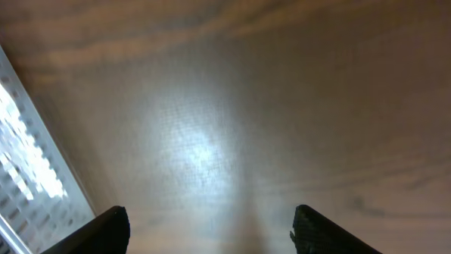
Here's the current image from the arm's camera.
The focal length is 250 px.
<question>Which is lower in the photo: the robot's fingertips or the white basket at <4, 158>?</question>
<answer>the robot's fingertips</answer>
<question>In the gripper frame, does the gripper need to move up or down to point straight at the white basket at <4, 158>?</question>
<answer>down</answer>
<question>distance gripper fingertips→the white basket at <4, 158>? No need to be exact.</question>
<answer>21 centimetres</answer>
